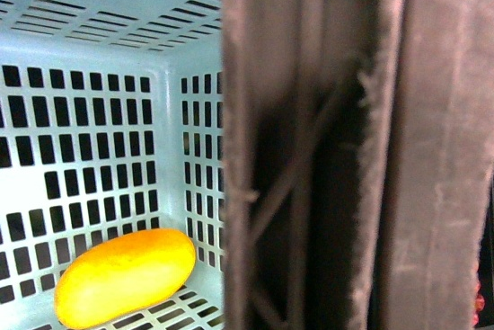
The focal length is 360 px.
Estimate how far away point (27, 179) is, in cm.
26.3
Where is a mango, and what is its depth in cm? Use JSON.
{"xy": [127, 277], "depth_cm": 28.5}
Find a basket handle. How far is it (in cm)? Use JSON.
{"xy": [203, 100], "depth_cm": 29.2}
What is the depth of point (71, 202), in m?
0.290
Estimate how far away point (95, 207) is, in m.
0.306
